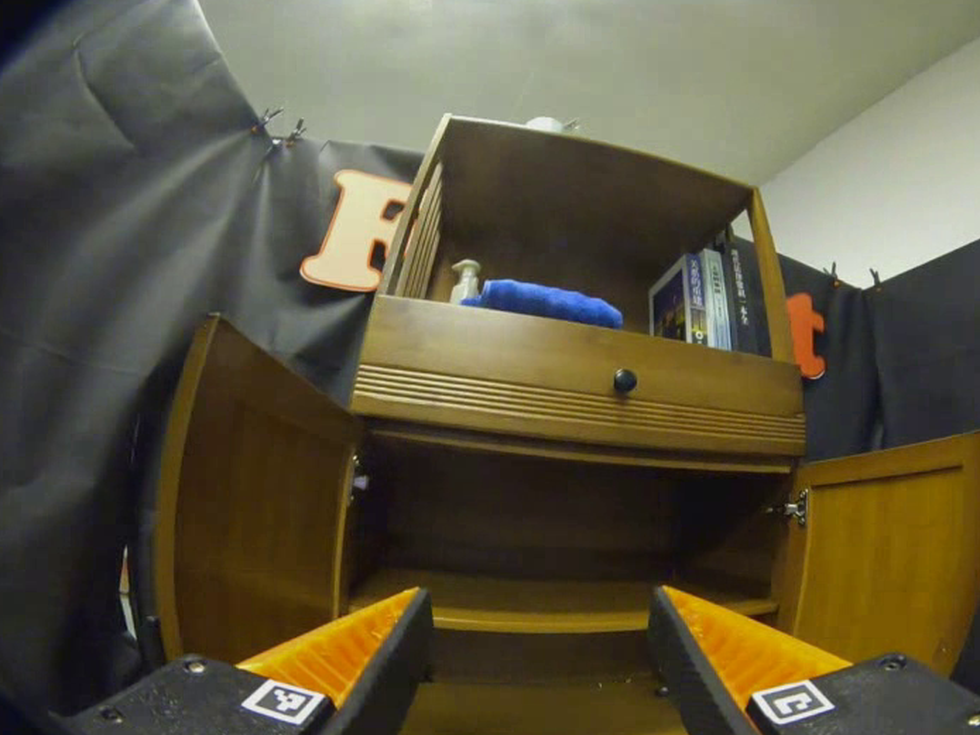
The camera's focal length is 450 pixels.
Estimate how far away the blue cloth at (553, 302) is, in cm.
54.3
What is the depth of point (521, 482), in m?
0.756
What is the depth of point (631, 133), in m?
1.933
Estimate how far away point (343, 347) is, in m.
0.777
